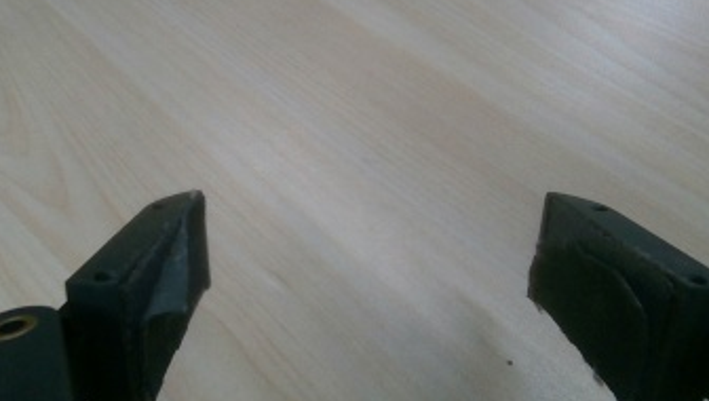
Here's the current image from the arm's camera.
<question>Checking: how far is the surface at (317, 163) from my camera right now?
1) 251 millimeters 2) 155 millimeters</question>
<answer>2) 155 millimeters</answer>
<question>How far away does the surface at (463, 121) sit from the point where this was shot?
1) 162 millimeters 2) 19 millimeters 3) 39 millimeters 4) 80 millimeters</question>
<answer>1) 162 millimeters</answer>
<question>What's the camera depth reading for the surface at (507, 330)?
1) 130 millimeters 2) 286 millimeters</question>
<answer>1) 130 millimeters</answer>
<question>Estimate the camera's range to the surface at (543, 136).
1) 83 millimeters 2) 43 millimeters 3) 158 millimeters</question>
<answer>3) 158 millimeters</answer>
